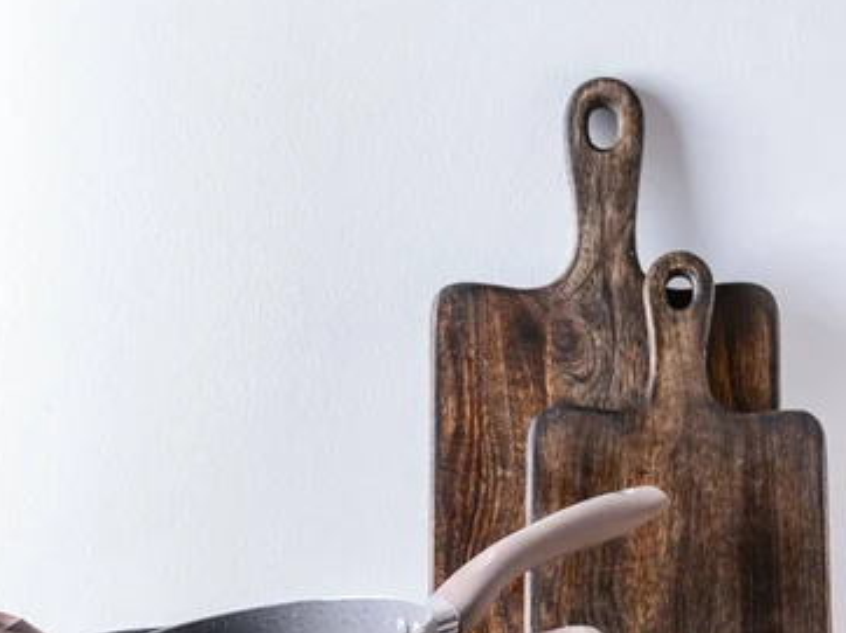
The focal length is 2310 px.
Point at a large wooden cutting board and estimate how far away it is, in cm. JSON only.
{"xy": [559, 365], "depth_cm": 156.4}
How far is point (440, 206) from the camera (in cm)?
161.1
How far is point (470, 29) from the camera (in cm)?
160.4
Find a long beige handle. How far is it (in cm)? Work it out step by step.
Location: (541, 552)
Endpoints: (433, 610), (657, 489)
Span in the image = √((657 - 433)² + (610 - 489)²) = 255 px
Actual span ≈ 15.4 cm
Distance from the camera = focal length · actual span / span in the image = 2310 · 15.4 / 255 = 139.5 cm
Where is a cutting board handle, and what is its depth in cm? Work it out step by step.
Location: (606, 178)
Endpoints: (604, 78), (608, 279)
Span in the image = √((608 - 604)² + (279 - 78)²) = 201 px
Actual span ≈ 13.7 cm
Distance from the camera = focal length · actual span / span in the image = 2310 · 13.7 / 201 = 157.4 cm
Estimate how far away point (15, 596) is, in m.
1.617
